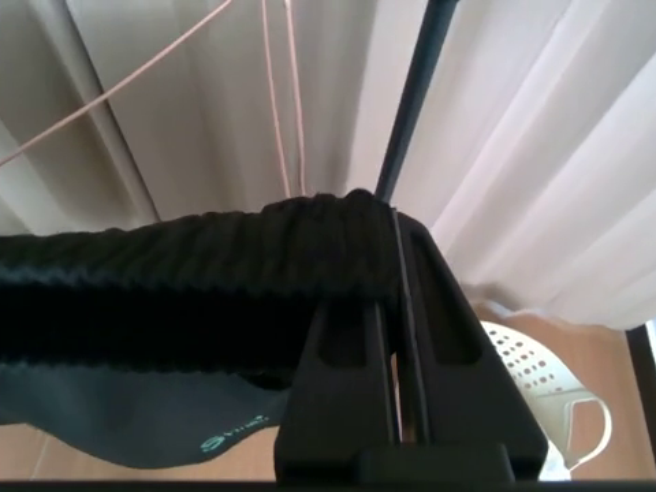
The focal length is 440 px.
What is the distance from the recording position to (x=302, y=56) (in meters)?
0.66

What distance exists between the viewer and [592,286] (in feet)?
3.89

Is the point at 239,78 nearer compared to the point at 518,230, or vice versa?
the point at 239,78

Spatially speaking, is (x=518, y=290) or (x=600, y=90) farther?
(x=518, y=290)

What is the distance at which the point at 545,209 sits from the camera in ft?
2.92

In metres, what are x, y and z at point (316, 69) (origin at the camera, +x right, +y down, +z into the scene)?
(-0.017, -0.267, 0.670)

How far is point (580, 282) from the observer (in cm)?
116.9

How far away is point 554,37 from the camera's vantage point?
1.861 feet

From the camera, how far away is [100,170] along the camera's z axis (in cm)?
97.5

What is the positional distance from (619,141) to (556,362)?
1.786ft

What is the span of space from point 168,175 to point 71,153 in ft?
0.65

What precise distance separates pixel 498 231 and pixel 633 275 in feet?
1.43

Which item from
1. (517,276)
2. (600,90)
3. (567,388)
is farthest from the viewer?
(517,276)

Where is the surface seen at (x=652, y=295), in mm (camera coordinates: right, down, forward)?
(909, 140, 1194)

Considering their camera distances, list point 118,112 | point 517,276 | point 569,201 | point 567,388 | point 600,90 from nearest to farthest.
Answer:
point 600,90, point 118,112, point 569,201, point 567,388, point 517,276

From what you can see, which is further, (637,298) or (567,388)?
(637,298)

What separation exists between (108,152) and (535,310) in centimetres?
124.5

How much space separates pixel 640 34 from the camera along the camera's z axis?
54.7 cm

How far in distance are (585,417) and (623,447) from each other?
421 mm

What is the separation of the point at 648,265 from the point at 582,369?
1.496 ft

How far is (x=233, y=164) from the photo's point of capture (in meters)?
0.87

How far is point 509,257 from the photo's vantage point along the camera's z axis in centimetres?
108.3

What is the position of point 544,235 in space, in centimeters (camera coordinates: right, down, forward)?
(49.0, -2.3, 98.1)
